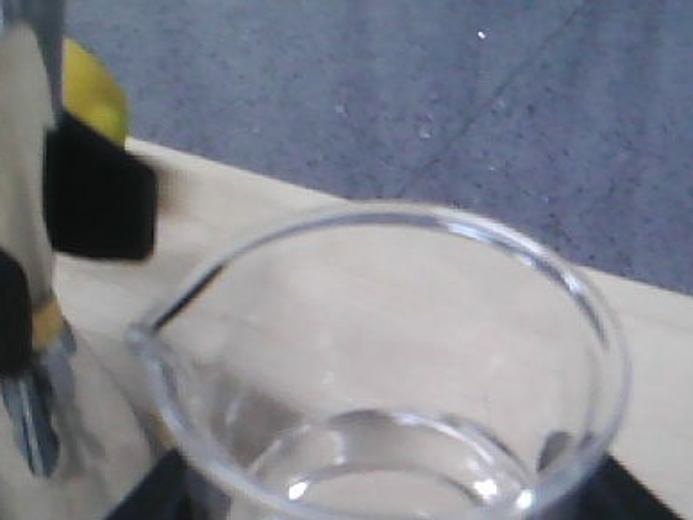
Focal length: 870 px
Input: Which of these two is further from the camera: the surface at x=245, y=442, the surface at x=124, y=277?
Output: The surface at x=124, y=277.
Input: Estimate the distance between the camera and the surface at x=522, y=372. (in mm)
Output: 160 mm.
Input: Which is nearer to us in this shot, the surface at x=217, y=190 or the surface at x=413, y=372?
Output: The surface at x=413, y=372.
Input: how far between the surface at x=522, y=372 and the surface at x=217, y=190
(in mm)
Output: 182 mm.
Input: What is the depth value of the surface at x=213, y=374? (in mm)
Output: 155 mm.
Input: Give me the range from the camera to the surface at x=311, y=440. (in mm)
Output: 147 mm.
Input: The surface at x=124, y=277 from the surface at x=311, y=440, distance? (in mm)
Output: 150 mm.
